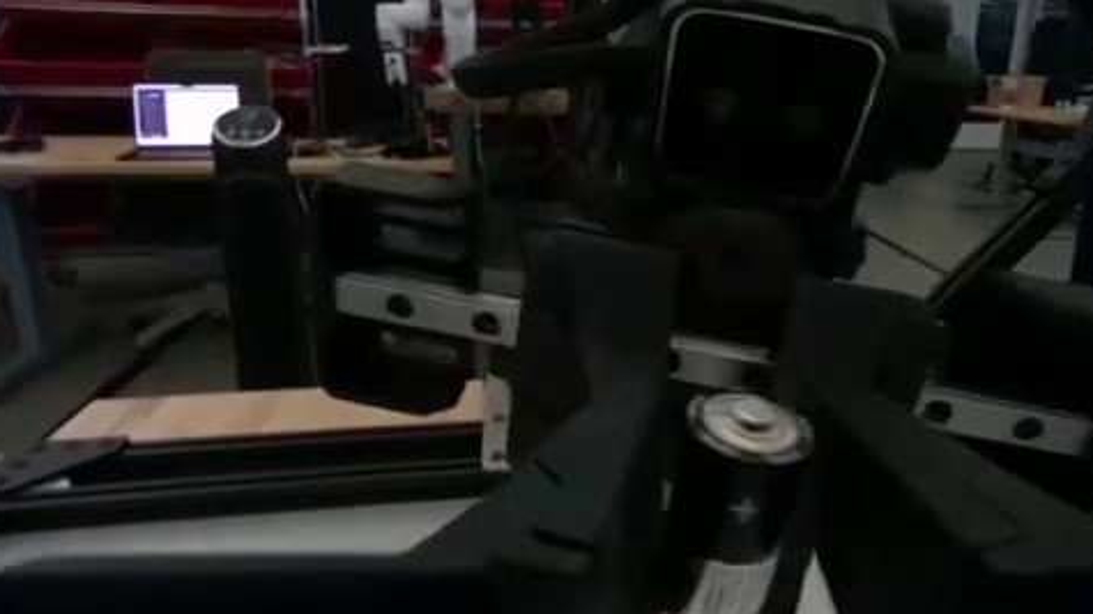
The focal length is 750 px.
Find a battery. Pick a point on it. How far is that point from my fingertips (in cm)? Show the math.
Where the fingertips would meet: at (723, 400), depth ≈ 11.0 cm
Battery: at (748, 444), depth ≈ 8.7 cm
Ahead = object depth - fingertip depth = 8.7 - 11.0 = -2.3 cm
Right of the fingertips ≈ 0.1 cm
Down from the fingertips ≈ 0.1 cm
Straight-line distance = √(ahead² + right² + down²) = √((-2.3)² + 0.1² + 0.1²) = 2.3 cm
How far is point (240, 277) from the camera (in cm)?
140.0
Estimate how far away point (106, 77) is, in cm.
299.2
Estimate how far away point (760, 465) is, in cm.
8.5
